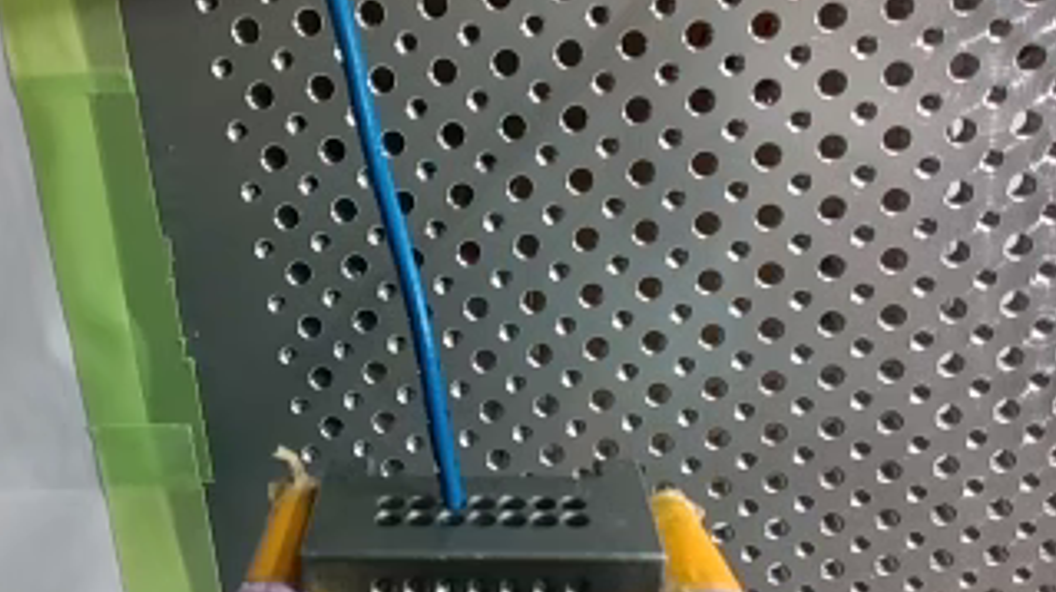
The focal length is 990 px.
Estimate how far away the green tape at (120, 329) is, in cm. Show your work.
Real size ~ 3.9 cm
Opposite edges: (66, 327), (173, 305)
Size in pixels = sqrt((173 - 66)**2 + (327 - 305)**2) = 109 px
Depth = focal length * real size / size in pixels = 990 * 3.9 / 109 = 35.4 cm
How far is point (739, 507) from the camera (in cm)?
35.7
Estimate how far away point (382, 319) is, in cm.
33.6
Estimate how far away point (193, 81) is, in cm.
31.0
